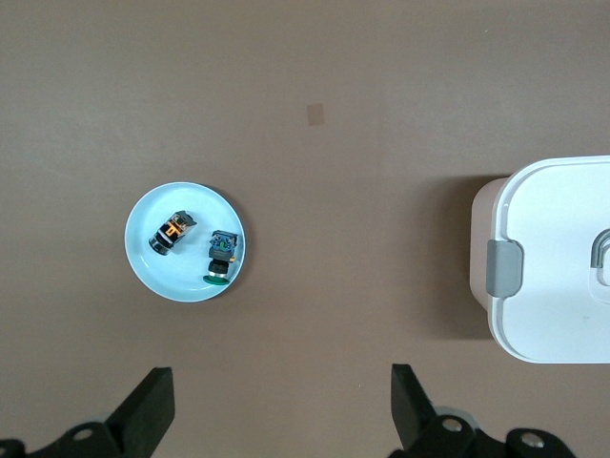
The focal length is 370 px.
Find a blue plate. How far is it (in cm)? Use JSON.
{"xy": [148, 277], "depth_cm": 58.2}
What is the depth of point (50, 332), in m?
0.610
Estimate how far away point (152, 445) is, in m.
0.130
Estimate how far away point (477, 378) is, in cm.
59.3
